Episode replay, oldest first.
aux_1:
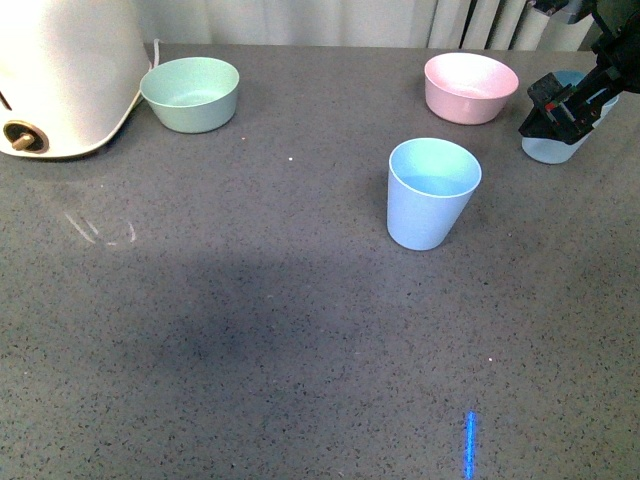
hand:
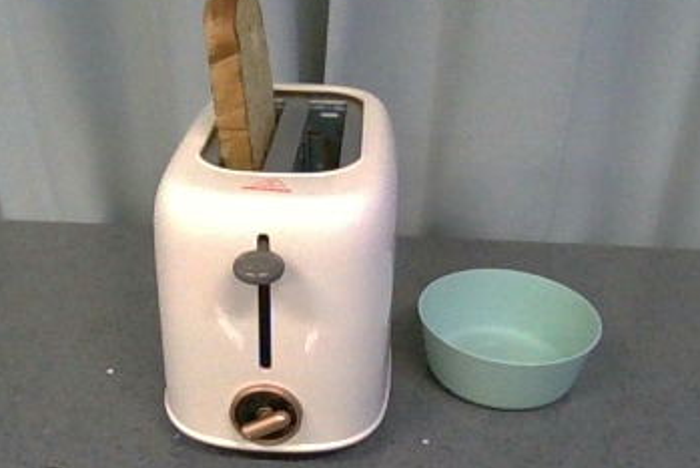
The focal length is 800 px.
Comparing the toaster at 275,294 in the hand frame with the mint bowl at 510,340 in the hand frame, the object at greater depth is the mint bowl.
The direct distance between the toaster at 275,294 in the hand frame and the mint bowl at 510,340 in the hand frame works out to 24.5 cm.
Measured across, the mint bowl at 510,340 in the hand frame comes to 11.3 cm.
